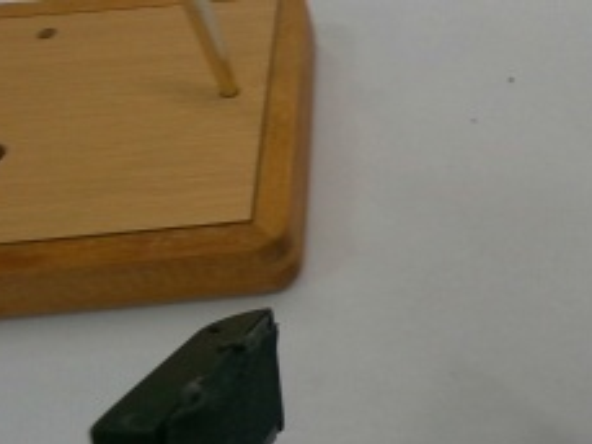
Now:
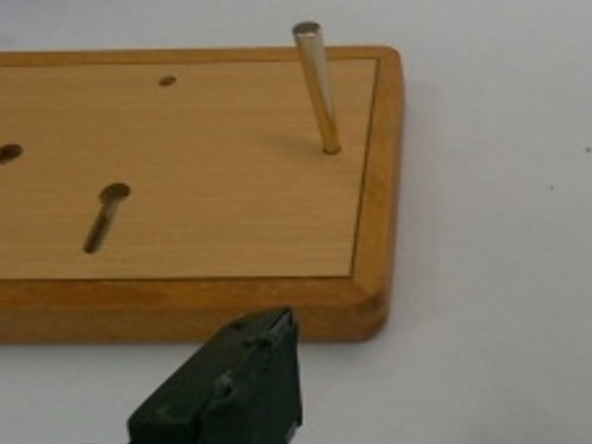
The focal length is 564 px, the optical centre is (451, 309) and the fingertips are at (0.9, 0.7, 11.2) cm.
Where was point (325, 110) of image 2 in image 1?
[217, 53]
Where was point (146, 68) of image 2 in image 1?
[22, 21]
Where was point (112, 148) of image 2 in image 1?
out of view
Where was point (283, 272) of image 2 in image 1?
[177, 222]
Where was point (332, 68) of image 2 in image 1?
[222, 10]
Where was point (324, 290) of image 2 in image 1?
[223, 237]
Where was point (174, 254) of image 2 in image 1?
[56, 213]
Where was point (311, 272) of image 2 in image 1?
[208, 219]
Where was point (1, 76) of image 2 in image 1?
out of view
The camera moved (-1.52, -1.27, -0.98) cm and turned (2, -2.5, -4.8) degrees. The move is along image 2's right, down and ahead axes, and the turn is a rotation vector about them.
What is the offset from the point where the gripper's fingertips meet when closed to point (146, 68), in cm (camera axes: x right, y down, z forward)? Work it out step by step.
Match in image 1: (22, 21)
Lens distortion: small
Corrected for the turn = (22, 21) rotated by (-2, 2.5, 4.8) degrees = (90, 22)
Disparity in x = 90 - 146 = -56 px
Pixels from centre = 90 - 451 = -361 px
Depth = (focal length × move right - pixels from centre × move ahead) / disparity = (564 × (-1.52) - (-361) × (-0.98)) / (-56) = (-857.28 - 353.78) / (-56) = -1211.06 / (-56) = 21.6 cm
Right of the camera = (x - centre x) × depth / focal length = (146 - 451) × 21.6 / 564 = -11.7 cm
Down from the camera = (y - centre y) × depth / focal length = (68 - 309) × 21.6 / 564 = -9.2 cm
Offset = (right, down, depth) - fingertips = (-11.7, -9.2, 21.6) - (0.9, 0.7, 11.2) = (-12.6, -9.9, 10.4) cm
Between the fingers? no
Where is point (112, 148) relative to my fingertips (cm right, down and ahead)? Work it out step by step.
Match in image 1: out of view, so can't triangulate
Depth by eye ≈ 18.7 cm
Right of the camera ≈ -11.4 cm
Down from the camera ≈ -5.4 cm
Offset = (right, down, depth) - fingertips = (-11.4, -5.4, 18.7) - (0.9, 0.7, 11.2) = (-12.3, -6.1, 7.5) cm
Between the fingers? no
